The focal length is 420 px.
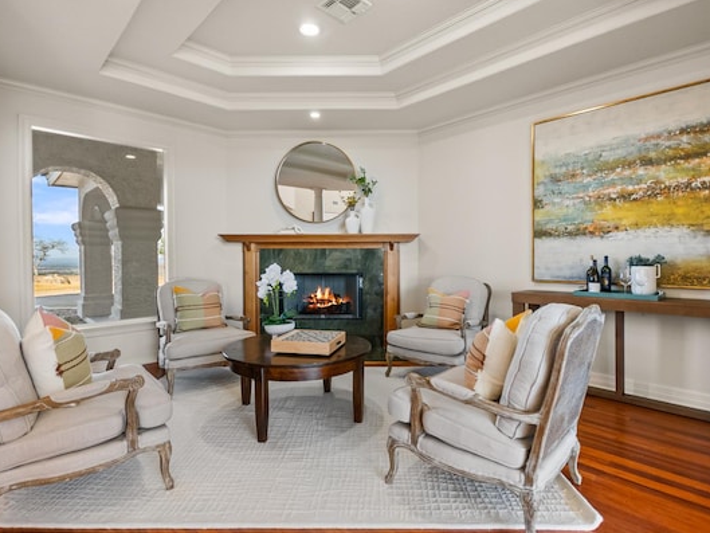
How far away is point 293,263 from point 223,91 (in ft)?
6.59

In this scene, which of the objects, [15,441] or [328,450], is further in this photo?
[328,450]

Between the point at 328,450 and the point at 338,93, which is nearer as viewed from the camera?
the point at 328,450

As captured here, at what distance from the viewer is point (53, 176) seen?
409 centimetres

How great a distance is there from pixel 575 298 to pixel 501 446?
83.9 inches

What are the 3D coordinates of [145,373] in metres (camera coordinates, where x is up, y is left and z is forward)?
(-0.69, 1.35, 2.75)

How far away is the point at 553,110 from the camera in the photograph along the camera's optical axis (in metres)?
3.95

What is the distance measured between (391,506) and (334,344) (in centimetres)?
123

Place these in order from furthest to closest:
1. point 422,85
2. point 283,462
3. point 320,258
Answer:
point 320,258
point 422,85
point 283,462

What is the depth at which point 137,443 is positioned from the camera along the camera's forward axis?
216 centimetres

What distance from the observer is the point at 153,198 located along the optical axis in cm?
472

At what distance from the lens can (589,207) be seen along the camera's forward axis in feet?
12.2

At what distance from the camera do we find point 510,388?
73.1 inches

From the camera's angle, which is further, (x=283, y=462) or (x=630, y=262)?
(x=630, y=262)

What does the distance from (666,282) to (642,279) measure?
26 cm

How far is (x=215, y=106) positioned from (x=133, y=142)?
1.00m

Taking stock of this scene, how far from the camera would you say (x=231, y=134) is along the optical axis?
5189 millimetres

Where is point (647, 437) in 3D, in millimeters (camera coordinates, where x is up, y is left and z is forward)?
(-1156, -1989, 2775)

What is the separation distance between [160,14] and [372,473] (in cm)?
334

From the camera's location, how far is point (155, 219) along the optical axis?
4723mm

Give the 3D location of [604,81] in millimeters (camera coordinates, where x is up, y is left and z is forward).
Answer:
(1645, -2217, 3593)

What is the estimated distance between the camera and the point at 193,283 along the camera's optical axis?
446 centimetres

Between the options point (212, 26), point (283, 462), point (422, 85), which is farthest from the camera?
point (422, 85)
